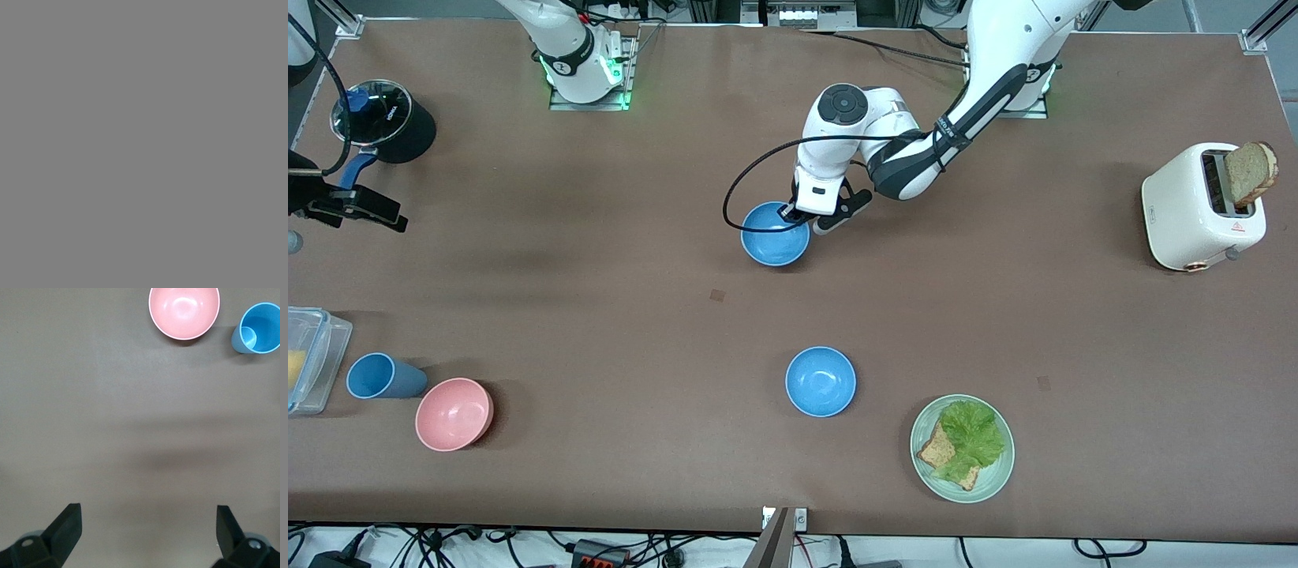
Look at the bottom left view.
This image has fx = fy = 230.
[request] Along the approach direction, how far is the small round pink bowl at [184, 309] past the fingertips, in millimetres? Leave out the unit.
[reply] 340
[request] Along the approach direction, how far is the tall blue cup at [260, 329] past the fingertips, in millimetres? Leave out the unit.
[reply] 324
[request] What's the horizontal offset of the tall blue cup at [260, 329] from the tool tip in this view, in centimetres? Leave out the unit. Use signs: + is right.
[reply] 20.5
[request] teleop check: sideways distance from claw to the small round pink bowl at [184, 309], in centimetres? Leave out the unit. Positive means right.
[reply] 5.1
